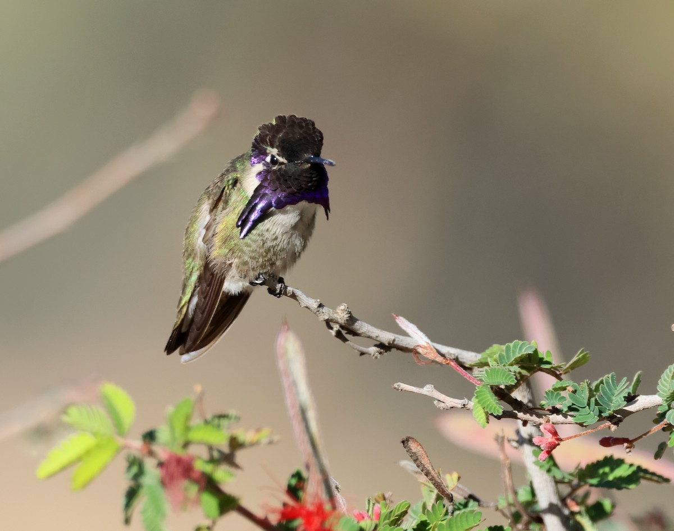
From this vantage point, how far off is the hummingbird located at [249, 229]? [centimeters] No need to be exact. 32 cm.
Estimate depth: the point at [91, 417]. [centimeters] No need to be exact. 18 cm.
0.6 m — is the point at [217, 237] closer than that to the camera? Yes.
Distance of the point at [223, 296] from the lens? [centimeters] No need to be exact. 34 cm.
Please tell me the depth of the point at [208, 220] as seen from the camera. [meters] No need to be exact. 0.33 m.
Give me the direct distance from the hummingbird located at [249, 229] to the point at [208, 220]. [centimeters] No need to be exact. 2 cm.
